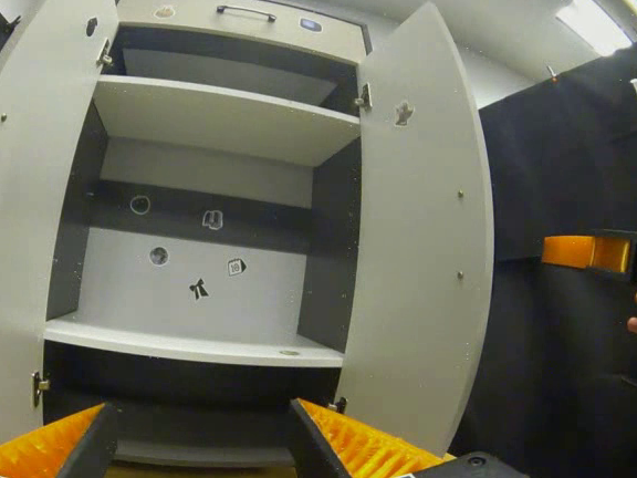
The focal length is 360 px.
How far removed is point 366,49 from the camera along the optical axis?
62.1 cm

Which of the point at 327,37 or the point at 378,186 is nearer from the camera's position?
the point at 378,186

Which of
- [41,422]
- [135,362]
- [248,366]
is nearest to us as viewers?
[41,422]

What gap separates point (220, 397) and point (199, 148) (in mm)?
603

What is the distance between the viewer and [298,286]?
0.759 m

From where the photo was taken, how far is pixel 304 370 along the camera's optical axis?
0.646 metres

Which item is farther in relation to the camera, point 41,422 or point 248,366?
point 248,366

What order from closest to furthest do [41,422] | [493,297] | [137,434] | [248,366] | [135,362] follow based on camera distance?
[41,422] < [137,434] < [135,362] < [248,366] < [493,297]

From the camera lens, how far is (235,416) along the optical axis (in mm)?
594

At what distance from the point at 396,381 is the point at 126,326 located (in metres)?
0.526

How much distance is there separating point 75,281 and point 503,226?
1244 mm

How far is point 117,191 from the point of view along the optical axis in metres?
0.616

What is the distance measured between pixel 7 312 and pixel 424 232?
46.4 centimetres

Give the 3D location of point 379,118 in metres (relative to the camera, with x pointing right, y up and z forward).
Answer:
(0.108, 0.211, 0.530)

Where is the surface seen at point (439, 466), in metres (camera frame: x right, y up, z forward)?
(0.044, -0.074, 0.082)

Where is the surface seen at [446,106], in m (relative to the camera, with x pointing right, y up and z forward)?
(0.168, 0.177, 0.388)

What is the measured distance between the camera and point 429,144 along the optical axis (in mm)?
418

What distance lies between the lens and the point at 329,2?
1769 mm

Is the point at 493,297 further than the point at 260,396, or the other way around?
the point at 493,297

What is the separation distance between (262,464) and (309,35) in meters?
0.838

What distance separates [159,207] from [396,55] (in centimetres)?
54.6

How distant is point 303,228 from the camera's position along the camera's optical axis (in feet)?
2.528

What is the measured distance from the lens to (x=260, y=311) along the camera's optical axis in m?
0.722
